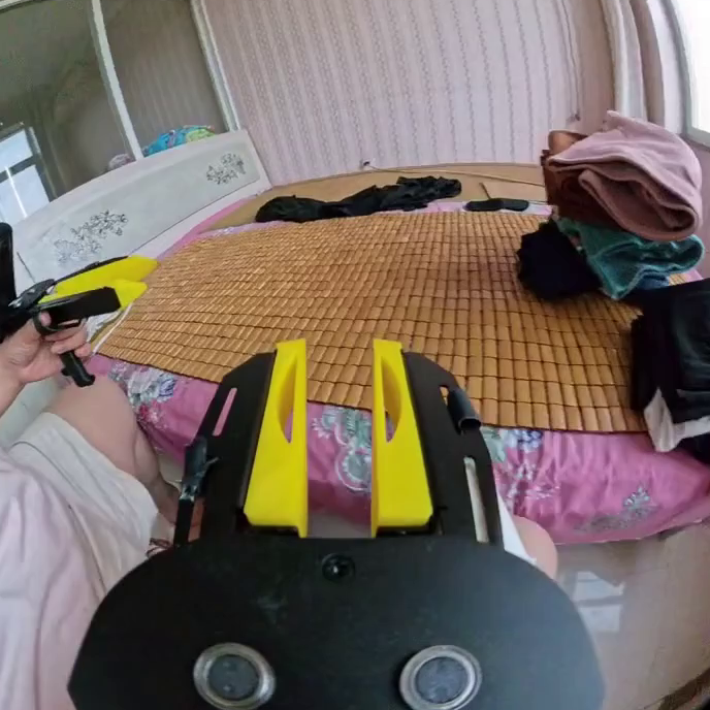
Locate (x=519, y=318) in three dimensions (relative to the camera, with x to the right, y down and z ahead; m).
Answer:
(0.304, -0.065, 0.485)

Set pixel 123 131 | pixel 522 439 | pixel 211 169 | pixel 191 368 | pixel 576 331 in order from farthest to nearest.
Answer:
1. pixel 211 169
2. pixel 123 131
3. pixel 191 368
4. pixel 576 331
5. pixel 522 439

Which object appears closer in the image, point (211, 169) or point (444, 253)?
point (444, 253)

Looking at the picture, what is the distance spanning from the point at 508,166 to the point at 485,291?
1473 mm

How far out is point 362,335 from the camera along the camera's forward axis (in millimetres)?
532

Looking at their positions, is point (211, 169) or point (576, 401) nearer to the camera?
point (576, 401)

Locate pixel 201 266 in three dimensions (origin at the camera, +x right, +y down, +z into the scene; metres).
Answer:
(-0.603, -0.346, 1.012)

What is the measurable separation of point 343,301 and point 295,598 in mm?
614

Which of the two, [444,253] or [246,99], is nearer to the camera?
[444,253]

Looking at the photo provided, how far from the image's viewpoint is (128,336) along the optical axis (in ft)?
2.381

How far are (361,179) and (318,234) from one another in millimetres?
897

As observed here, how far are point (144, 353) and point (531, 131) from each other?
232.2 cm

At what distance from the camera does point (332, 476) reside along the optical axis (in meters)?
0.377

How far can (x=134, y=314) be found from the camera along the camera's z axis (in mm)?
837

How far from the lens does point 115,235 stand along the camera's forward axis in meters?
1.057

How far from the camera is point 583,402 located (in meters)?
0.338

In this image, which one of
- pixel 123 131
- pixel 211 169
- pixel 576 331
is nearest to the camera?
pixel 576 331

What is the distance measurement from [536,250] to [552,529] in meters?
0.516

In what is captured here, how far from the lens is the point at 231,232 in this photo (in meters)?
1.278

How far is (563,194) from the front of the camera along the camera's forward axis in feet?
1.180

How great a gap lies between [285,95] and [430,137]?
1095 millimetres

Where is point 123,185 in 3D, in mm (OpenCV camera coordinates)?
(-1198, -875, 1044)

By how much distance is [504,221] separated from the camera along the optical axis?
808 millimetres
